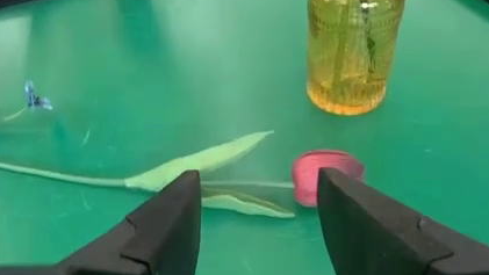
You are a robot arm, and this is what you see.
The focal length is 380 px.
To look directly at the vase, should a person facing the camera head-on turn right or left?
Answer:
left
To centre the vase in the frame, would a right or left pan of the camera help?
Answer:
right
